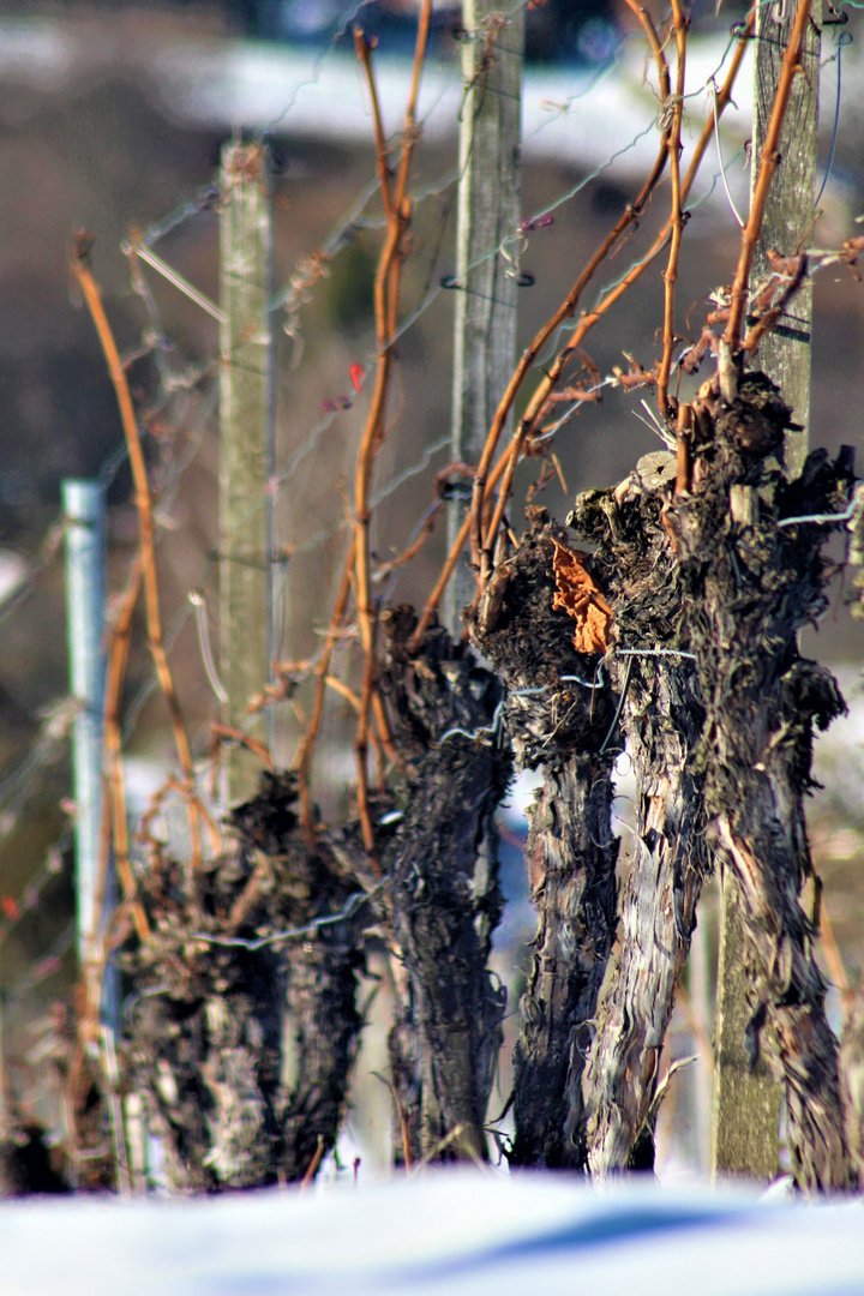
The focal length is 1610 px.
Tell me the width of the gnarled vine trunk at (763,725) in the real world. ~0.10 m
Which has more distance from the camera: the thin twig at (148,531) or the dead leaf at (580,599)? the thin twig
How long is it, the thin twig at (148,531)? ~0.71 m
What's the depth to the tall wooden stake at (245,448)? ~1.82 m
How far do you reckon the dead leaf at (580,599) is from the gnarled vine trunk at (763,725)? ~0.19 m
